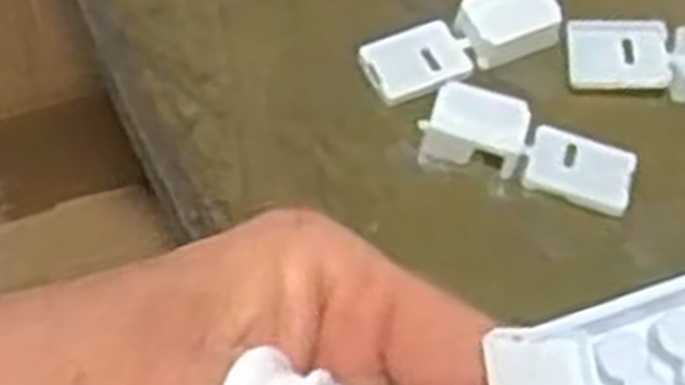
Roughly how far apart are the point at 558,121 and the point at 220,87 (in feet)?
0.299

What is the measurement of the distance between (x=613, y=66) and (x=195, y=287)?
178mm

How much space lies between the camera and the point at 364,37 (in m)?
0.367

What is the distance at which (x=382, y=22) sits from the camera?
1.210ft

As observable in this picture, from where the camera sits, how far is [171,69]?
0.357 m

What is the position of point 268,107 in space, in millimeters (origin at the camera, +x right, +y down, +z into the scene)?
(-20, -23, 357)

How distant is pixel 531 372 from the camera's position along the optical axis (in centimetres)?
23.1

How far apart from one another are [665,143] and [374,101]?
79mm

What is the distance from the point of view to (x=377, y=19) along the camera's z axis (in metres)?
0.369

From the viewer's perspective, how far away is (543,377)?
230 millimetres

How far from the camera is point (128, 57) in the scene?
0.356m

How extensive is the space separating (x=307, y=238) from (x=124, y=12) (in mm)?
147

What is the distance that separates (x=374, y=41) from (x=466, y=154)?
0.042 metres

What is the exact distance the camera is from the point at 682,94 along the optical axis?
0.371m

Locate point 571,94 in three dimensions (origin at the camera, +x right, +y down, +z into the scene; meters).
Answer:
(0.062, -0.027, 0.365)

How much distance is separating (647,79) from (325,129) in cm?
8.9

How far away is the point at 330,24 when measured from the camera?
0.368 metres

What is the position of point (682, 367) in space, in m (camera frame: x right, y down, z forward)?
(0.079, 0.041, 0.317)
